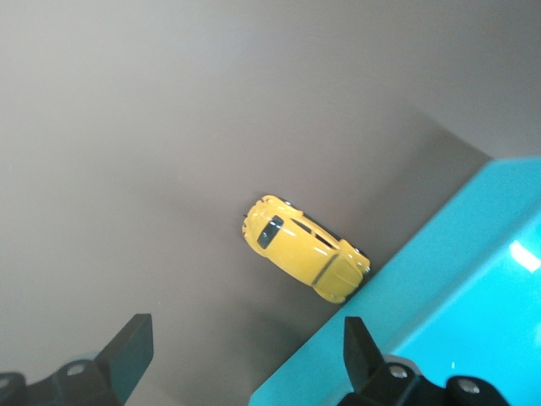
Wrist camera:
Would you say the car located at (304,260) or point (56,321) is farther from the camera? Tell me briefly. Point (56,321), it's more distant.
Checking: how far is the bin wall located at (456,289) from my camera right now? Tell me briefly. Depth: 7 in.
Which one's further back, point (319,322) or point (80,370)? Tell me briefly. That's point (319,322).
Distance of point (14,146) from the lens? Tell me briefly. Looks like 10 in.
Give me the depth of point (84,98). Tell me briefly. Point (84,98) sits about 10 in away.
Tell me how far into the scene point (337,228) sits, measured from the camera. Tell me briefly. Depth: 11 in.
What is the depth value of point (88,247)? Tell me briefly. 11 in from the camera.
